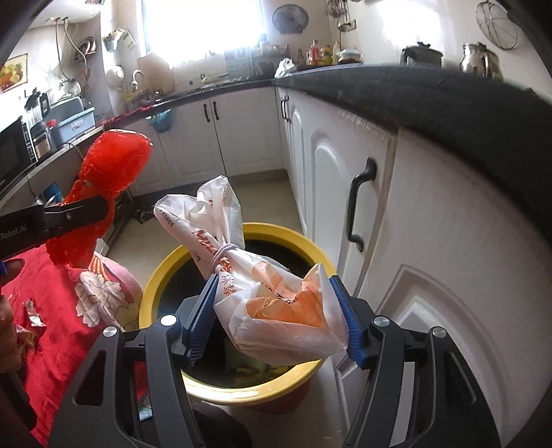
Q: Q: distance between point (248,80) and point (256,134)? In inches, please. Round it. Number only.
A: 19
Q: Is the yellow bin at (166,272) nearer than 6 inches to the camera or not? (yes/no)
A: No
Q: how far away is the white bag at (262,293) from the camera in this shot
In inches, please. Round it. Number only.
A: 4
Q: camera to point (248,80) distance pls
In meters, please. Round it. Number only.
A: 1.28
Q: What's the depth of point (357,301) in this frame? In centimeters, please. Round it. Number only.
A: 9
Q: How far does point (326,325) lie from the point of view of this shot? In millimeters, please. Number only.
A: 83
